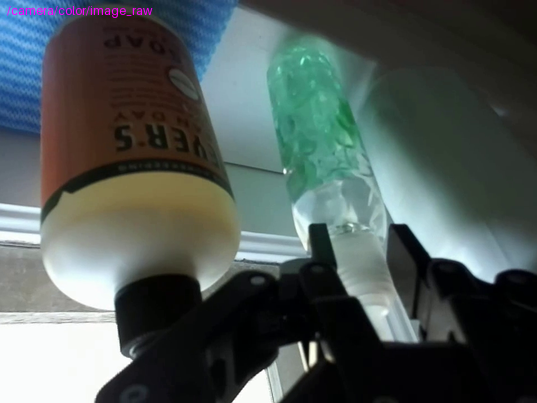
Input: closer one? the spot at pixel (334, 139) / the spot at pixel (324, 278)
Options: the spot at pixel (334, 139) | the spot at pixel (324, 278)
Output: the spot at pixel (324, 278)
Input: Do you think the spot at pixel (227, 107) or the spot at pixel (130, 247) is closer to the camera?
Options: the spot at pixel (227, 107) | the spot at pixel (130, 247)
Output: the spot at pixel (130, 247)
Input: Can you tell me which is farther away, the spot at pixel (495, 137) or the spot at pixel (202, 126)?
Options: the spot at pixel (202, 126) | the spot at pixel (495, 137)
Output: the spot at pixel (495, 137)
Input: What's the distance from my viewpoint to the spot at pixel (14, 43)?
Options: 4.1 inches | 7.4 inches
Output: 7.4 inches
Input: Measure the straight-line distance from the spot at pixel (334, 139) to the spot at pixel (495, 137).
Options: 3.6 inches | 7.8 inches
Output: 3.6 inches
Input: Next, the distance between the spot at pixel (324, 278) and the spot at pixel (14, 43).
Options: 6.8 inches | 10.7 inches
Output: 6.8 inches
